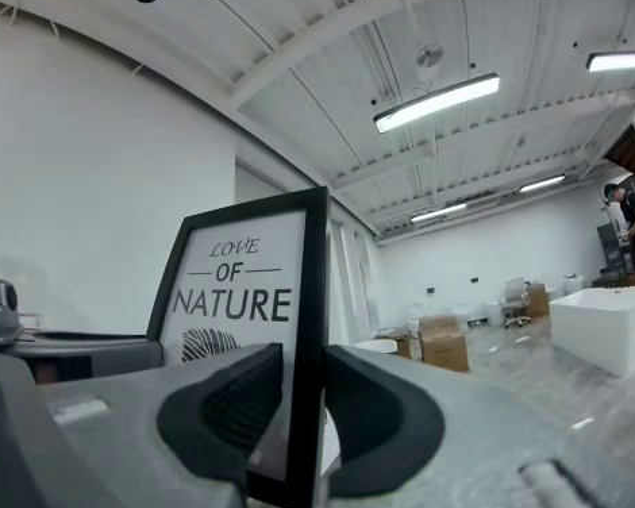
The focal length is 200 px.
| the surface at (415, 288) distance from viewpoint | 4.61 m |
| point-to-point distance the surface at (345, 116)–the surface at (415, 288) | 4.10 m |
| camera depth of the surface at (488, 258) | 3.96 m |
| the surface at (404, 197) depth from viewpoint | 3.85 m |
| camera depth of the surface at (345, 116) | 1.81 m |
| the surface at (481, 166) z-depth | 2.88 m |
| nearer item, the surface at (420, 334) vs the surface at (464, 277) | The surface at (420, 334) |
